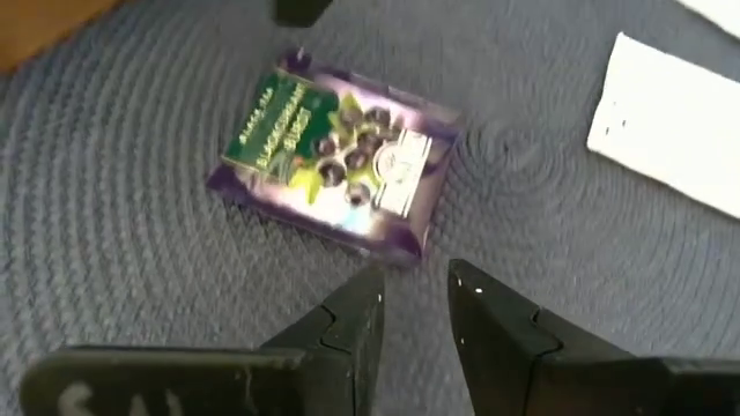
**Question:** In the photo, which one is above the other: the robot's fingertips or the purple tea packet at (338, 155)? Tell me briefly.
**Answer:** The purple tea packet at (338, 155) appears above the robot's fingertips in the photo.

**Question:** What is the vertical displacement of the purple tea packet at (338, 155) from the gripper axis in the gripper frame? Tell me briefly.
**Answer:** Estimate: 1.1 in up.

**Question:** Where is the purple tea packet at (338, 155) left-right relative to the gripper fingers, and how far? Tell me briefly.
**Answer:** Best guess: 0.9 in left.

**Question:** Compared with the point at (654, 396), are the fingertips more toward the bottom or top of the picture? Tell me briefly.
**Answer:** The fingertips are nearer the top of the picture than the point at (654, 396).

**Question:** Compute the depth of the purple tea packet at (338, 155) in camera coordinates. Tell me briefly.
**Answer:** About 5.4 in from the camera.

